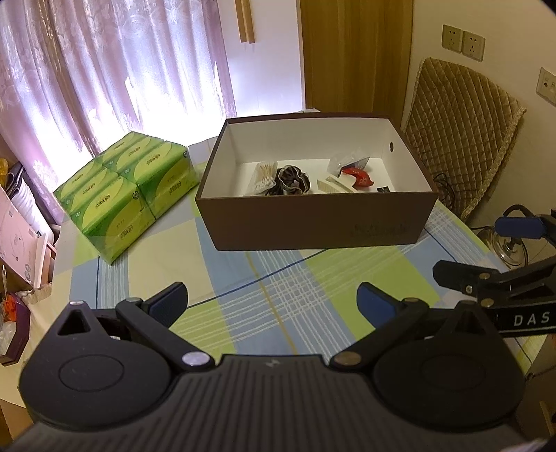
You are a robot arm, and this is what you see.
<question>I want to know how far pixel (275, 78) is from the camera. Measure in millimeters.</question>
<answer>843</answer>
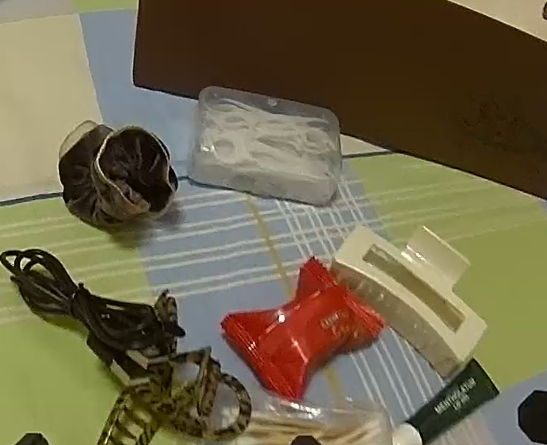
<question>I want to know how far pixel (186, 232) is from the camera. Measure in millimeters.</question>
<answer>311</answer>
